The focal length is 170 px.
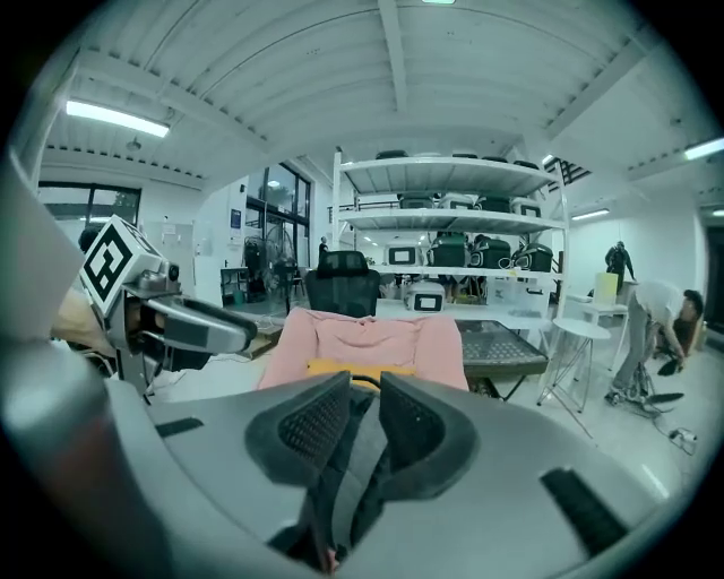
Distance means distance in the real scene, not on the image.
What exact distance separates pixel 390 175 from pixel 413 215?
554mm

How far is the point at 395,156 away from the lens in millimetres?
1316

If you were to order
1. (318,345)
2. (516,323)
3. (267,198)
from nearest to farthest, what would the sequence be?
(318,345), (516,323), (267,198)

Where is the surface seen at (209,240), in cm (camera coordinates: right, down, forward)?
(-321.8, -99.4, 272.6)

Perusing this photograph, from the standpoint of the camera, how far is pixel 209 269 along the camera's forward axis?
2.494 metres

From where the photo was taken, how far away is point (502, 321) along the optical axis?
116.6 centimetres

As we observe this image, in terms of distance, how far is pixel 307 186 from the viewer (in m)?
6.935

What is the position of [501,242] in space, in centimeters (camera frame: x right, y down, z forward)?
(115.6, -39.1, 120.2)

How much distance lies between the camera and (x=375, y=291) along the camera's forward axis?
1220 mm

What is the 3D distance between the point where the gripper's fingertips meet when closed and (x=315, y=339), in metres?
0.587

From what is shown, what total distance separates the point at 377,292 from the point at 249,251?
4062 mm

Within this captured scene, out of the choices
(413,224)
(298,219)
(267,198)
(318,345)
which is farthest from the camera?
(298,219)

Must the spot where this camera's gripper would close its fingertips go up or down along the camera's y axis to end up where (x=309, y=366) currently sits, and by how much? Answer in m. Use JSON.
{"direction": "down", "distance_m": 0.228}

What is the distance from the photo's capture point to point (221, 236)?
3015 mm

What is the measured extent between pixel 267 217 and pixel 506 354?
20.507 ft

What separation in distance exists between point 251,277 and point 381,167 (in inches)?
160.59

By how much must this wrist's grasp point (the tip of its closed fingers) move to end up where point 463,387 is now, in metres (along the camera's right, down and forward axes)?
(0.281, 0.226, 0.297)

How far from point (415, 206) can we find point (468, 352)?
1.216 metres

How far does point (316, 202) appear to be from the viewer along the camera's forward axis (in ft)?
22.633

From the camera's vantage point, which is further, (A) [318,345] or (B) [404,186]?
(B) [404,186]

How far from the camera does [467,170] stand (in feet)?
3.705

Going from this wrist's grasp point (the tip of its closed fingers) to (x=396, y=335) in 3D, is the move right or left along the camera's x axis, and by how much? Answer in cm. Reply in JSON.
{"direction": "right", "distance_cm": 11.5}

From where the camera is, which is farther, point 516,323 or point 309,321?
point 516,323

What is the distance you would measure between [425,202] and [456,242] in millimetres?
435

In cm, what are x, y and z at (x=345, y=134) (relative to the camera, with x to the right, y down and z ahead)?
(-25.2, -192.9, 169.1)

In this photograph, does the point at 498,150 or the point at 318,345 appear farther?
the point at 498,150

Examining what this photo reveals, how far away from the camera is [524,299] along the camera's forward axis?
1.207 m
